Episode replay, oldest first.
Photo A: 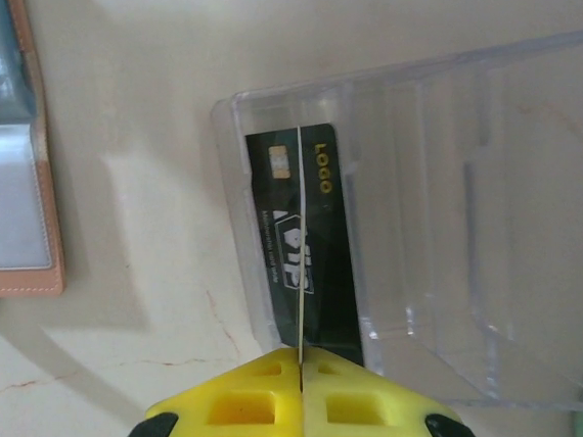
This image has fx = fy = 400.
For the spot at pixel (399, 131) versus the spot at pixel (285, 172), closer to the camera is the spot at pixel (285, 172).
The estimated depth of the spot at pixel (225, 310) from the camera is 7.1 inches.
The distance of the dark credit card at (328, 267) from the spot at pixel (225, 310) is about 3.4 inches.
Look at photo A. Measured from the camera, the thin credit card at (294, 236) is 4.3 inches away.
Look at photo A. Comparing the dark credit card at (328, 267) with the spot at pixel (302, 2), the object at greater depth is the spot at pixel (302, 2).
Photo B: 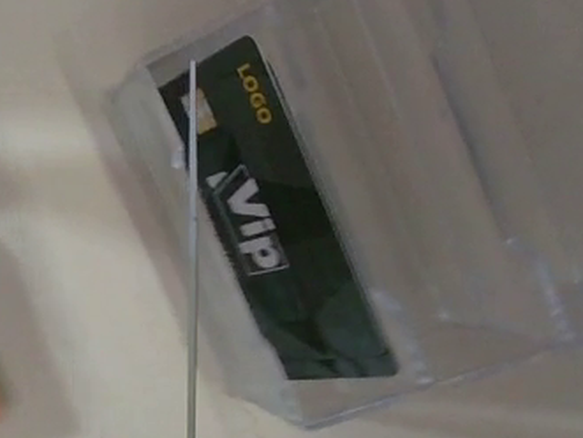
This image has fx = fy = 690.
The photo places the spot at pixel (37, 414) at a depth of 8.5 inches.
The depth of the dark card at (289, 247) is 7.0 inches.
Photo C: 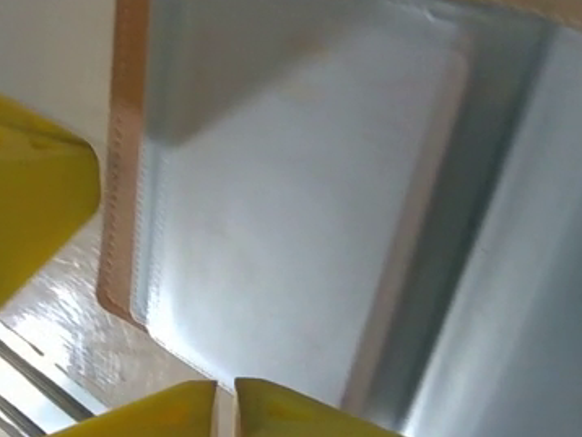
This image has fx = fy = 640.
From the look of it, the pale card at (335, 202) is 4.6 inches from the camera.
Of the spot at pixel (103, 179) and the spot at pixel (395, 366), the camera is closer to the spot at pixel (395, 366).
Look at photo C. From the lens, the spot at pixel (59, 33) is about 6.0 inches away.
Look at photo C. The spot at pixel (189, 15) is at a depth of 4.7 inches.
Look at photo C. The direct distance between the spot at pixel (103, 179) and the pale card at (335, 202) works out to 2.8 inches.
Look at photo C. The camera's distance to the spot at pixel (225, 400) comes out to 3.3 inches.
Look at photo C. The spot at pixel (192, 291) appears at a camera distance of 5.8 inches.
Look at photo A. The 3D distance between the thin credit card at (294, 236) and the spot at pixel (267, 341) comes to 3.5 inches.
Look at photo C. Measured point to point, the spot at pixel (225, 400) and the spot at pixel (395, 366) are 2.0 inches apart.
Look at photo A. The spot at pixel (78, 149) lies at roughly 6.6 inches from the camera.
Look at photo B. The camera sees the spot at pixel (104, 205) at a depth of 8.3 inches.
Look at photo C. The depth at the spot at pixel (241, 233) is 5.2 inches.
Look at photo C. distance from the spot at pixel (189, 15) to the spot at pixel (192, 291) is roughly 2.4 inches
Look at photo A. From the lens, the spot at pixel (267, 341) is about 7.1 inches away.
